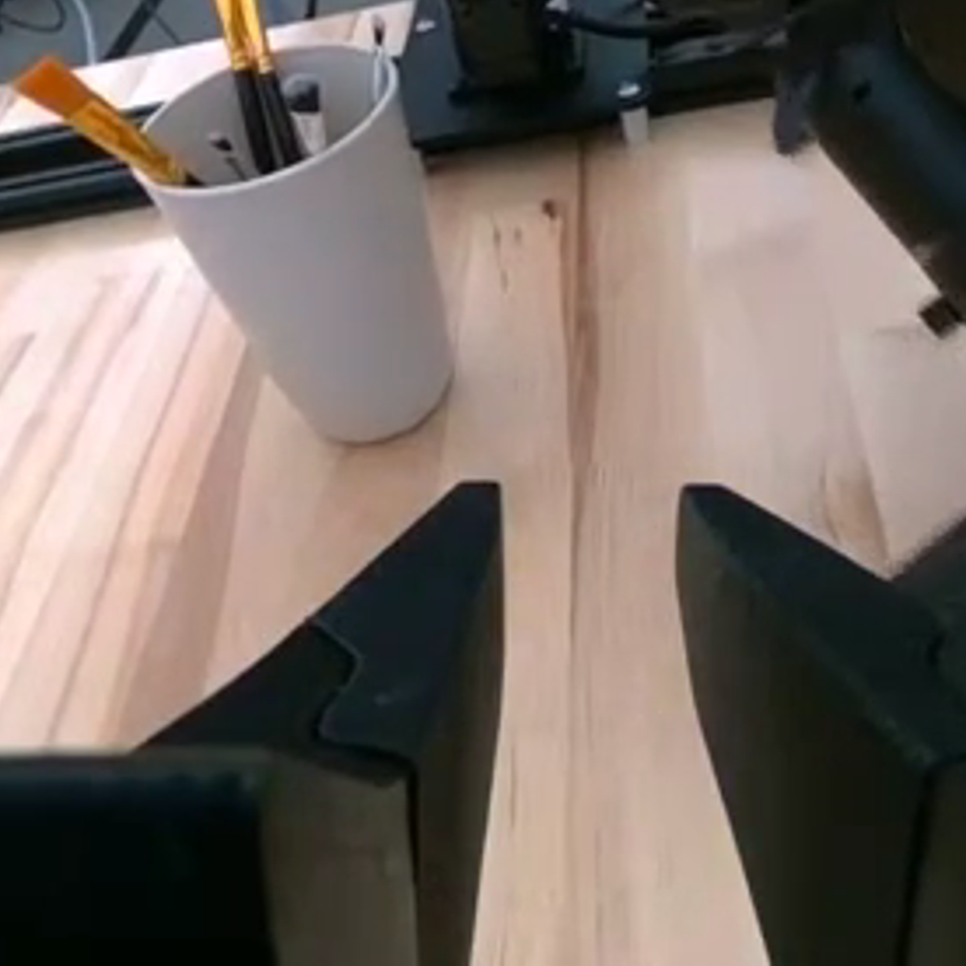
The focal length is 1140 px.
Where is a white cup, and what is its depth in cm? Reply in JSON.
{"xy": [309, 236], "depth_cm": 33.8}
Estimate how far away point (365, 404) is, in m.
0.391
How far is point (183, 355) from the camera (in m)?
0.473
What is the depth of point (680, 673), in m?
0.310
